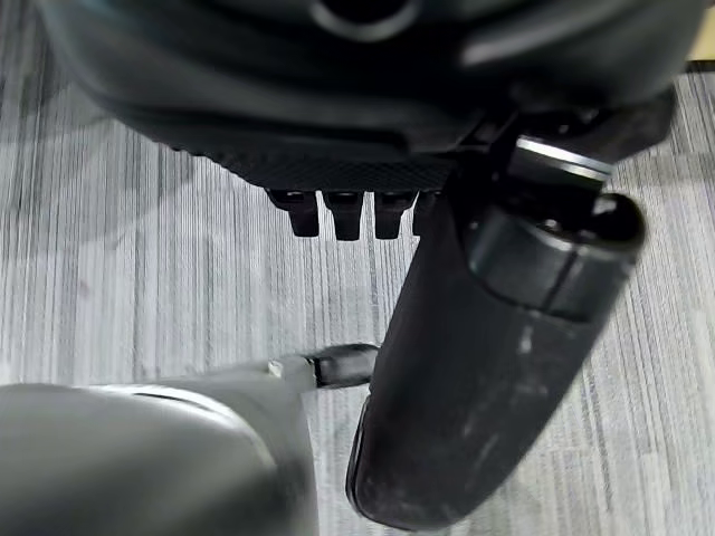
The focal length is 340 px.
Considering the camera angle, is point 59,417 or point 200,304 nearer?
point 59,417

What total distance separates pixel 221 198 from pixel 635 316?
2.505 ft

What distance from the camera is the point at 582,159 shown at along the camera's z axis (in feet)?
0.170

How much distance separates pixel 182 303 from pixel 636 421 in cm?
79.3

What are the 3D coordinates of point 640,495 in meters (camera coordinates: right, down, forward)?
(0.430, 0.343, 0.540)

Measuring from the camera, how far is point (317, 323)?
589mm

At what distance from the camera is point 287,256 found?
609mm

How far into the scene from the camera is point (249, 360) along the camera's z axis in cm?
57.9

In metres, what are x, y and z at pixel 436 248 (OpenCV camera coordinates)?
(0.011, -0.006, 0.058)

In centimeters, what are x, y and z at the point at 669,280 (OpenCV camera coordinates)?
(52.2, -0.1, 59.6)

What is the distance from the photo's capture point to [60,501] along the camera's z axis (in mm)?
80

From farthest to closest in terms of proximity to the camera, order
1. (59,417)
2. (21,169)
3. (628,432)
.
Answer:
(21,169) → (628,432) → (59,417)

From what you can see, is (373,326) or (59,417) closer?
(59,417)

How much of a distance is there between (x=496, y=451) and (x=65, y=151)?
34.98 inches

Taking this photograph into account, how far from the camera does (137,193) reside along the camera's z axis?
631 millimetres

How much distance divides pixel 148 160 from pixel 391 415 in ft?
2.494

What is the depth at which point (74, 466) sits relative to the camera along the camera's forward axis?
0.090m

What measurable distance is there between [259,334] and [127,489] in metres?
0.509

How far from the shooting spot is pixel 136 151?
64.4 cm

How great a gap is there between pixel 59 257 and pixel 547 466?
36.15 inches

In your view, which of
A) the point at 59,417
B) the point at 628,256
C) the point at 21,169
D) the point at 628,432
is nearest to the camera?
the point at 628,256

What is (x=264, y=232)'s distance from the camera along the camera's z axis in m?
0.617

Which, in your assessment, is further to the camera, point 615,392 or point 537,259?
point 615,392
